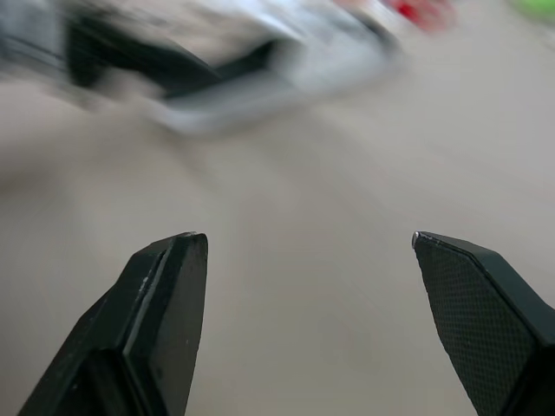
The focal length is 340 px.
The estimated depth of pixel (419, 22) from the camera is 38.9 cm.
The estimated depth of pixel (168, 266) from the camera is 7.0 cm.
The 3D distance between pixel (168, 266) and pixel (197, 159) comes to 20.1 cm.
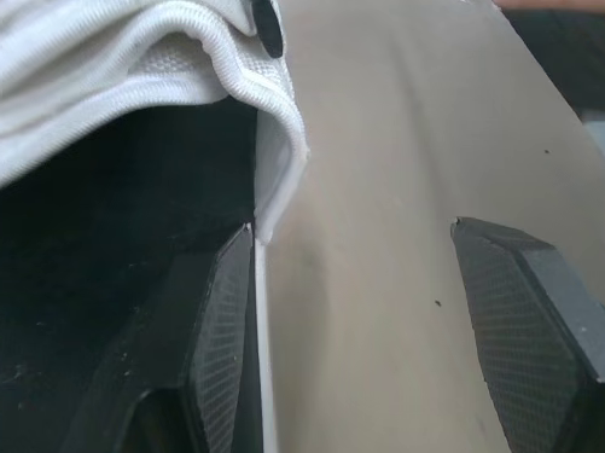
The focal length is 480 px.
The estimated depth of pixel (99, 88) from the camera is 10.5 cm.
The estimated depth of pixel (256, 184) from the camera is 14.0 cm.
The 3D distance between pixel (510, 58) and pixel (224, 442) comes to 22.2 cm.
